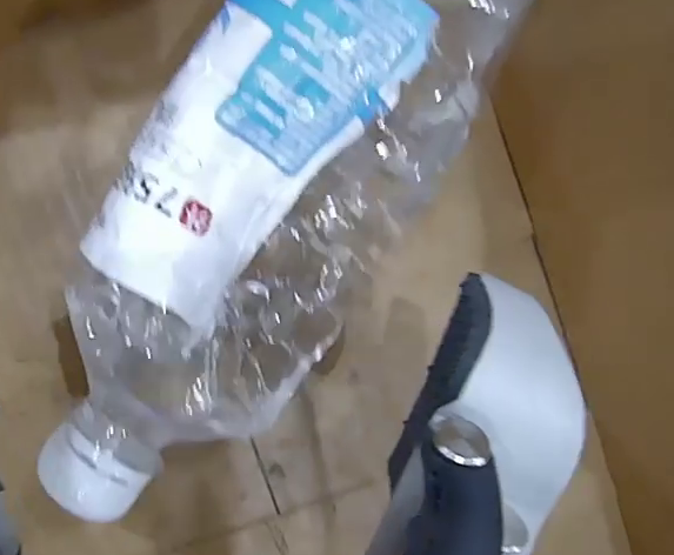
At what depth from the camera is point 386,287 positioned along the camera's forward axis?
0.19 metres

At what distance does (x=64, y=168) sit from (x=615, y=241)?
0.16 meters

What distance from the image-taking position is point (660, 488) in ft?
0.63

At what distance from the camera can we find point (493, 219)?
0.639 ft

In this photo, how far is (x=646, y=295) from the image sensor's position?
158 millimetres

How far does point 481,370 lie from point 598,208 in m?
0.09

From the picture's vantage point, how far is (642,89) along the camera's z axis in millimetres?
131

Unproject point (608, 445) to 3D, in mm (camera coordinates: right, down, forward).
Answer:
(88, 57, 206)

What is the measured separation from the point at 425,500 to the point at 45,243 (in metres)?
0.14

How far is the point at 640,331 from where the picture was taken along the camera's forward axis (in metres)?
0.17

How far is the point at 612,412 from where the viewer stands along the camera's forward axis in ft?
0.66

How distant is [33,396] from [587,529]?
19.2 cm

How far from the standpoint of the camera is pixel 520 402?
87mm

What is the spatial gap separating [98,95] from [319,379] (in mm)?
114

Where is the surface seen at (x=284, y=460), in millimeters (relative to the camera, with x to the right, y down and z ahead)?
(-20, 60, 184)

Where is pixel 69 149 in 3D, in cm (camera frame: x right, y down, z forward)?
(-8.5, -4.0, 16.5)

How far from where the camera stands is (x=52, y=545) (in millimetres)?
168

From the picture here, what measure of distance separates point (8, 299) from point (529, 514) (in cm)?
15.5
